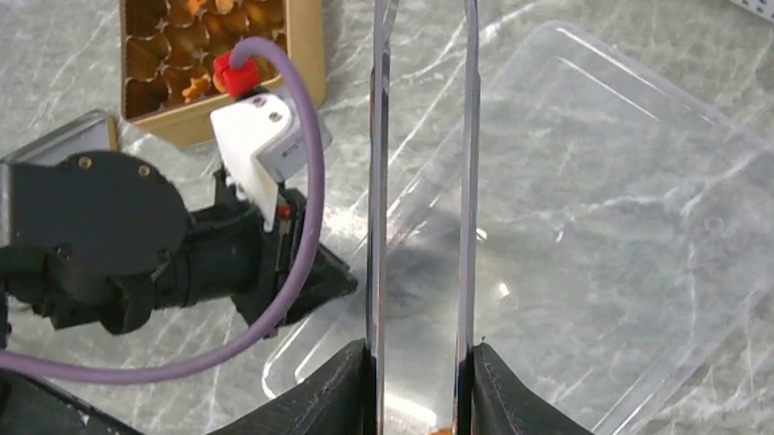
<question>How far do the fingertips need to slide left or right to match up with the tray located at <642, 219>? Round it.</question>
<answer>right by 15 cm</answer>
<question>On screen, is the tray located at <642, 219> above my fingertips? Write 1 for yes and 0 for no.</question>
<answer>1</answer>
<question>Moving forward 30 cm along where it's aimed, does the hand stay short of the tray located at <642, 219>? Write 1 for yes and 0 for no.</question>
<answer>0</answer>
